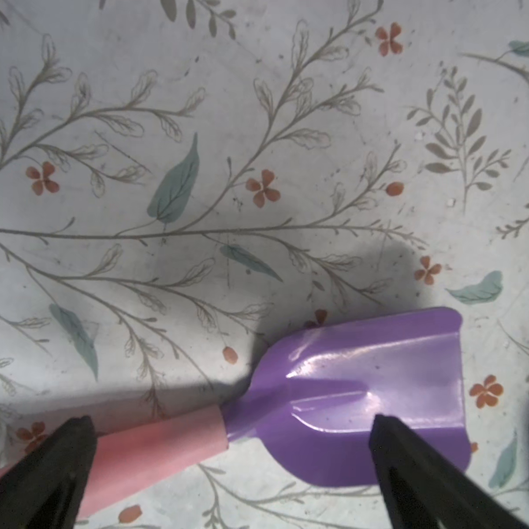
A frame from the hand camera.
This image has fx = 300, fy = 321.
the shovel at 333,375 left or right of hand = right
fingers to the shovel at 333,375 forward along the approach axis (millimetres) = 33
